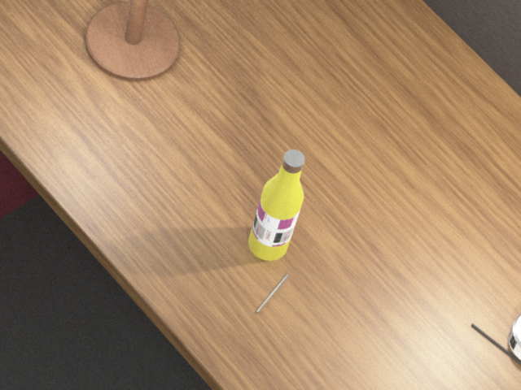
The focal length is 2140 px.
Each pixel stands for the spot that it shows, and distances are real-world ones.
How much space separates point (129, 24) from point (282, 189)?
43.7cm

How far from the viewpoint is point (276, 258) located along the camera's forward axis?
10.488ft

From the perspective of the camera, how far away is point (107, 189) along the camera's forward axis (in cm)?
321.9

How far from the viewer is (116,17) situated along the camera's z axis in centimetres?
338.4

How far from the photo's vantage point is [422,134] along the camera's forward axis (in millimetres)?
3371

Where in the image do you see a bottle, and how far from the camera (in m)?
(278, 210), 3.082 m

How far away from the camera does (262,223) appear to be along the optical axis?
3127mm

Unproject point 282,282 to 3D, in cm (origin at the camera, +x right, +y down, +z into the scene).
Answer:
(3.2, 13.0, 317.4)

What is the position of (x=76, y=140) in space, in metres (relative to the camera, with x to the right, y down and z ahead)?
(-0.282, -0.084, 3.260)

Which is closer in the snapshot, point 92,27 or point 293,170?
point 293,170

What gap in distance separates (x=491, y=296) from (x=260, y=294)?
1.164ft

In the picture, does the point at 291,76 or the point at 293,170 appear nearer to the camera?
the point at 293,170

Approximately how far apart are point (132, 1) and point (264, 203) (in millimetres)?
415

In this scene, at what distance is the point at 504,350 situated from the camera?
10.406 ft

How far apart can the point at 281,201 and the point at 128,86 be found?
39.3 centimetres

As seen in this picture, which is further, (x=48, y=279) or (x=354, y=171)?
(x=48, y=279)

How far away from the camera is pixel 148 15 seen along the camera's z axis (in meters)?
3.40

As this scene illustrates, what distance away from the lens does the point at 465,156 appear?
3361mm
